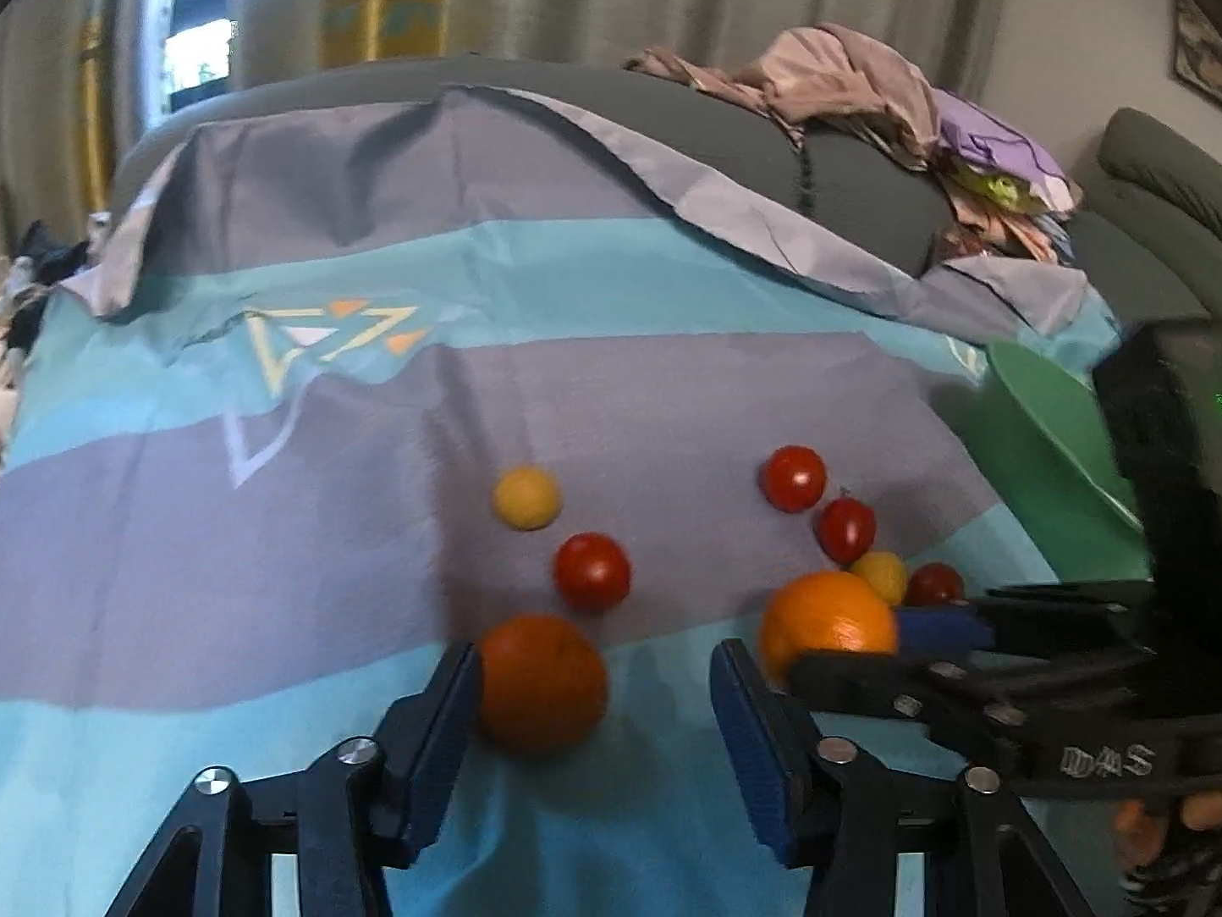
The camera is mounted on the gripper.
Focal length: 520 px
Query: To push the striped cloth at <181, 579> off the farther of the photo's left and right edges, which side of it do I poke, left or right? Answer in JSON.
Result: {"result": "left"}
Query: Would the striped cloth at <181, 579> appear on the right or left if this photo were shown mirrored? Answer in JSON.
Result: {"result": "right"}
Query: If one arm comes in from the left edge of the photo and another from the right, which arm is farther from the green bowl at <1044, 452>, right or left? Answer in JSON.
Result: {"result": "left"}
